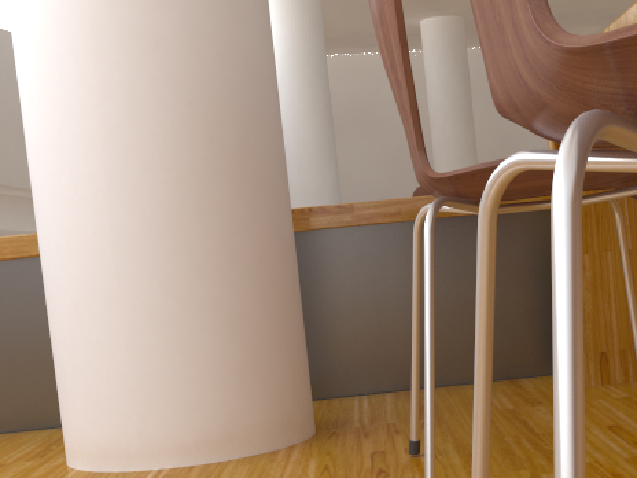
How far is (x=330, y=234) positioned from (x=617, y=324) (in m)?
0.64

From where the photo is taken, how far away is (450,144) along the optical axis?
1173 cm

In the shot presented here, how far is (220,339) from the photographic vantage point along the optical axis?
196 cm

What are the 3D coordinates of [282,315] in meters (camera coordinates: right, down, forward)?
(-0.06, 0.13, 2.04)

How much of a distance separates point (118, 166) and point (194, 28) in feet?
0.81

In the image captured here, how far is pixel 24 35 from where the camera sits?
203cm

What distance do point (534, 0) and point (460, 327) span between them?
210 cm

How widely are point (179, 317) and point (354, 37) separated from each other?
1089 centimetres

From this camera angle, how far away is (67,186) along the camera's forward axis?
1985mm

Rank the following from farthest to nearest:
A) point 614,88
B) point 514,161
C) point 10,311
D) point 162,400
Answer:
point 10,311 → point 162,400 → point 514,161 → point 614,88

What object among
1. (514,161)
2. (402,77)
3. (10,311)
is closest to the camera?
(514,161)

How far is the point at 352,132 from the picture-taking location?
44.3 feet

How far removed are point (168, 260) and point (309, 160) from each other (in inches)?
282

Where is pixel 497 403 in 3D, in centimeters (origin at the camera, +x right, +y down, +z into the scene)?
(34, 31, 226)

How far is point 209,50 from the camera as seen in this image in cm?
198

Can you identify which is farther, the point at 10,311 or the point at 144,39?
the point at 10,311

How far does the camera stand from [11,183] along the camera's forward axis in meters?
7.51

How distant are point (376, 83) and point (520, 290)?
11049 mm

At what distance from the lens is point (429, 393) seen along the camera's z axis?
140cm

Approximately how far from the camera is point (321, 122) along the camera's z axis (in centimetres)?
913

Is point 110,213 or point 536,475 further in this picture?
point 110,213

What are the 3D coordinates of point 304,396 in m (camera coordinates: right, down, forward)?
(-0.02, 0.27, 2.09)
